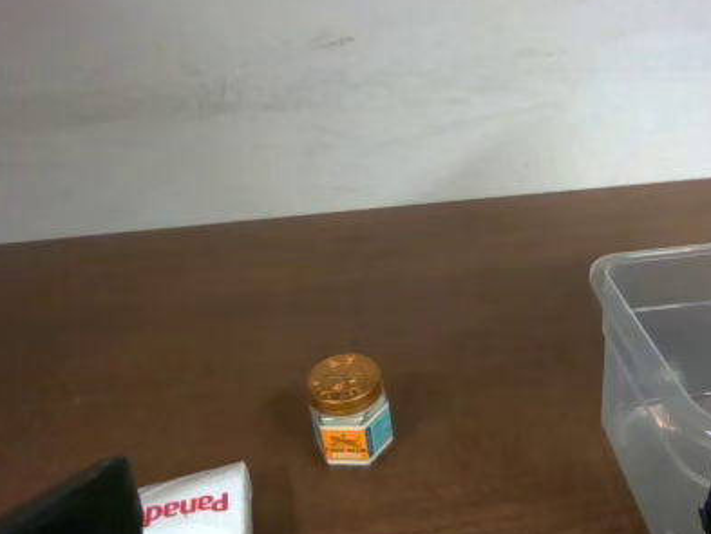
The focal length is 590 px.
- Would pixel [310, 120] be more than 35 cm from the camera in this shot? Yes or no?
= Yes
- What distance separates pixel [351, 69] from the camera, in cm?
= 57
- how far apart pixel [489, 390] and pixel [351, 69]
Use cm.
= 35
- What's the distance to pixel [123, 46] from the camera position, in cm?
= 57
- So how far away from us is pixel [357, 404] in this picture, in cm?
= 29
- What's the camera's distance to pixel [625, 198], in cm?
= 57
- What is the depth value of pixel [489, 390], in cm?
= 36
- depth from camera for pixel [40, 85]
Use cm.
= 59
